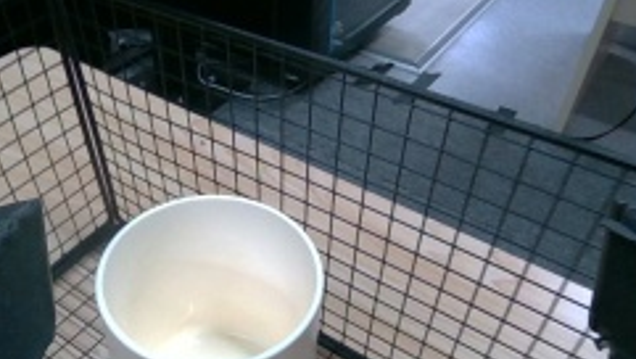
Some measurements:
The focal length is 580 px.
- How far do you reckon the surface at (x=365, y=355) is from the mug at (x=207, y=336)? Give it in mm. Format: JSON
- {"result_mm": 80}
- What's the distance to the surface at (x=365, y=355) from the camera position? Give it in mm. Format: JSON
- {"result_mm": 290}
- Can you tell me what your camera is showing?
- A white, round, open-topped container sits inside a black mesh enclosure, with light wood panels and a grey floor area beyond it.
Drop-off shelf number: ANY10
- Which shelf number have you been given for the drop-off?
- The drop-off shelf number is ANY10.
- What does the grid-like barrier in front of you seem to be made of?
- Metal wire
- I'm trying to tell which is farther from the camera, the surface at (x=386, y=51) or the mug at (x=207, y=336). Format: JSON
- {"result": "surface at (x=386, y=51)"}
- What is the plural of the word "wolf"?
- Wolves
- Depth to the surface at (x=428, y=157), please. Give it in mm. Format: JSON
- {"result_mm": 1248}
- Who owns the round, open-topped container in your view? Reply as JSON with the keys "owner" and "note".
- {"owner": null, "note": "I can't tell who owns it from the photo."}
